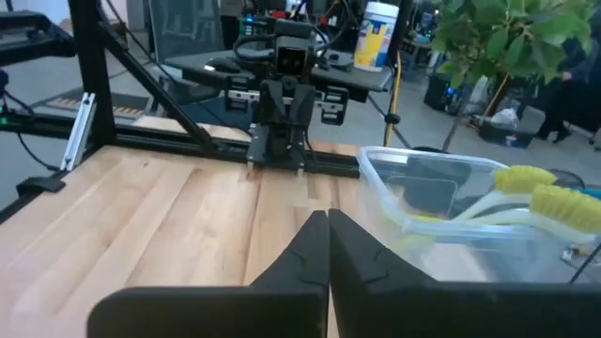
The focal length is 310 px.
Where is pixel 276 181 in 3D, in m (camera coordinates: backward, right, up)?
(-0.609, -0.043, -0.020)

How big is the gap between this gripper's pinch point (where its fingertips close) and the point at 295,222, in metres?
0.403

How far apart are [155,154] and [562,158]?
4653 mm

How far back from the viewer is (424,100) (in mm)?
4999

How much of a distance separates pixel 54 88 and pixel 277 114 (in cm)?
351.8

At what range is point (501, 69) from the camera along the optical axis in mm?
453

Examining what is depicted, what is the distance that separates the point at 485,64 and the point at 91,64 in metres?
0.673

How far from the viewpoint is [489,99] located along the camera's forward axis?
414.7 centimetres

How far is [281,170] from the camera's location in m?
0.653

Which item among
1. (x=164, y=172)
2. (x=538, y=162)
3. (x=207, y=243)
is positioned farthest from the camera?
(x=538, y=162)

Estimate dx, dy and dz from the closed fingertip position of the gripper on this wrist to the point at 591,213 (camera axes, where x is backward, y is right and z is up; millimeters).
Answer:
(-183, 273, -22)

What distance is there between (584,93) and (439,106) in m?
1.692

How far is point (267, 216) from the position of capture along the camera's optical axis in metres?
0.509

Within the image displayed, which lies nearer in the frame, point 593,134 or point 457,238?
point 457,238

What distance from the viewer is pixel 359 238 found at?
0.081 meters

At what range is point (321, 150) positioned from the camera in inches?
30.32

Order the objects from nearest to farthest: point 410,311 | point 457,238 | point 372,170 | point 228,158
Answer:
point 410,311, point 457,238, point 372,170, point 228,158

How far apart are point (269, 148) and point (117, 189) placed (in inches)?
11.42

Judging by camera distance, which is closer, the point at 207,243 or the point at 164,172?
the point at 207,243

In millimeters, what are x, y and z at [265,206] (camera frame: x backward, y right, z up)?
(-534, -58, -60)

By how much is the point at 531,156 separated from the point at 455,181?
3.982 m

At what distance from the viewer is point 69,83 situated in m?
3.127

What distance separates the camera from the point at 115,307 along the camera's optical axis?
0.035 m

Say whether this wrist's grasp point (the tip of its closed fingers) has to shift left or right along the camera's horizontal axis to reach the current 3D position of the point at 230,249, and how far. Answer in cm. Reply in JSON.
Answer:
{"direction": "left", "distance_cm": 10.7}

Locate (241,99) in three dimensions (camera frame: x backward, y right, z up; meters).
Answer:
(-0.457, -0.085, 0.107)

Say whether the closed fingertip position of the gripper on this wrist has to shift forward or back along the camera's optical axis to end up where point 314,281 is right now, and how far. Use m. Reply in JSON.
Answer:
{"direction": "back", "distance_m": 0.050}

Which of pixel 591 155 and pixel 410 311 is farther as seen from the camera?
pixel 591 155
